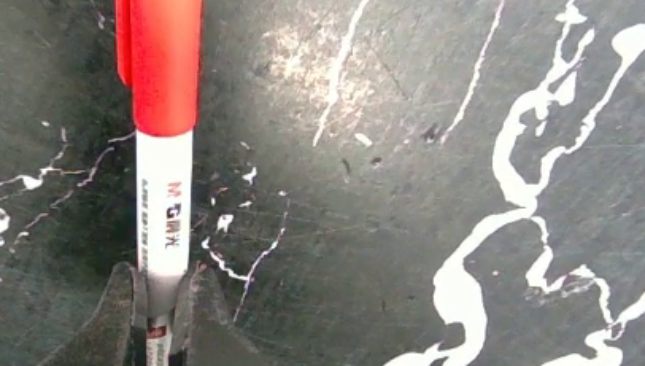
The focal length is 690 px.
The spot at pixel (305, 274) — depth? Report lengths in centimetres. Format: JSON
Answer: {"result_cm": 16.9}
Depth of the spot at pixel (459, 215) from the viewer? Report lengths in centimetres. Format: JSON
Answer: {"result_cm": 16.9}
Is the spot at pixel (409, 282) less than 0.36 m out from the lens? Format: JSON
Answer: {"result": true}
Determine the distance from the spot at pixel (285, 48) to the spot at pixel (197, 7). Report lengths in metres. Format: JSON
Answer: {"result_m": 0.035}
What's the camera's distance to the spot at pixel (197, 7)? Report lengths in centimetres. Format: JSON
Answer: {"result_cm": 10.8}
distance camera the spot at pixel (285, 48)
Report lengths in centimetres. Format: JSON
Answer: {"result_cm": 14.1}
